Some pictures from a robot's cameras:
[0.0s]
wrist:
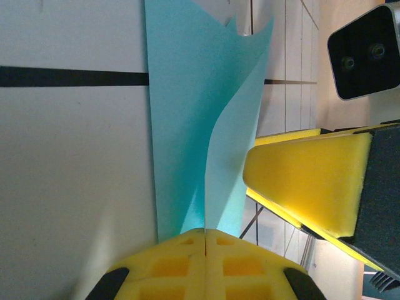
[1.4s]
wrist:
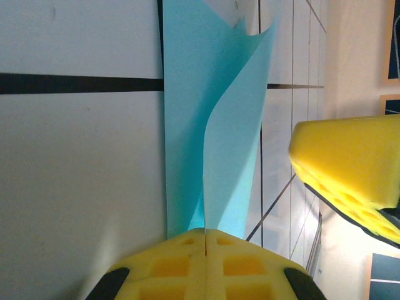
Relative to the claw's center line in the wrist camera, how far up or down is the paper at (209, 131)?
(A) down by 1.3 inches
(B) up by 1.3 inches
B
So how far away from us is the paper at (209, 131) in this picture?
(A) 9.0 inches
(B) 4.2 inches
B
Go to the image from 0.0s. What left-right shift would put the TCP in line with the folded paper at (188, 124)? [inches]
Left by 0.2 inches
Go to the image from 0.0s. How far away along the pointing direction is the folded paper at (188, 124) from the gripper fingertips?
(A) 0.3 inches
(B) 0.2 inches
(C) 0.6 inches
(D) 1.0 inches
D
